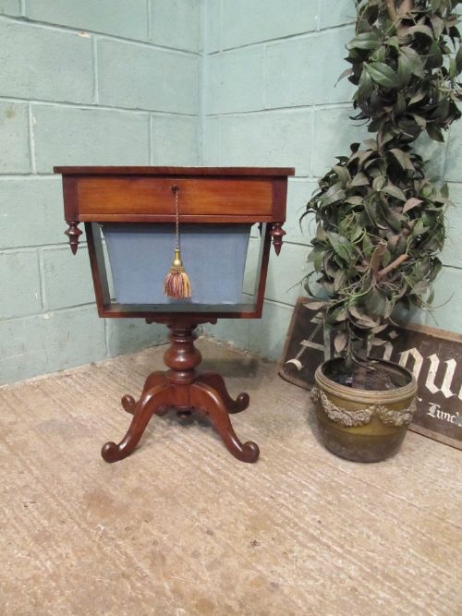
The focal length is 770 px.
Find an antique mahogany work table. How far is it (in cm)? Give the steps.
Pixel: (135, 295)
Endpoints: (168, 167), (237, 458)
Apparent size = sqrt((237 - 168)**2 + (458 - 167)**2) = 299 px
Actual size ~ 72.7 cm
Distance = focal length * actual size / apparent size = 770 * 72.7 / 299 = 187.2 cm
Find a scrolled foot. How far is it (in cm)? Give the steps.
Pixel: (222, 421)
Endpoints: (194, 383), (251, 461)
Apparent size = sqrt((251 - 194)**2 + (461 - 383)**2) = 97 px
Actual size ~ 25.3 cm
Distance = focal length * actual size / apparent size = 770 * 25.3 / 97 = 200.8 cm
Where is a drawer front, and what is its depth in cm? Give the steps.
Pixel: (164, 197)
Endpoints: (79, 195), (271, 197)
Apparent size = sqrt((271 - 79)**2 + (197 - 195)**2) = 192 px
Actual size ~ 45.1 cm
Distance = focal length * actual size / apparent size = 770 * 45.1 / 192 = 180.9 cm
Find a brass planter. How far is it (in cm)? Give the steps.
Pixel: (363, 416)
Endpoints: (316, 415), (411, 417)
Apparent size = sqrt((411 - 316)**2 + (417 - 415)**2) = 95 px
Actual size ~ 24.1 cm
Distance = focal length * actual size / apparent size = 770 * 24.1 / 95 = 195.3 cm
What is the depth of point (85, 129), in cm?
243.4
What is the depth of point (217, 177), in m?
1.798
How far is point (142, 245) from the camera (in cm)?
187.4
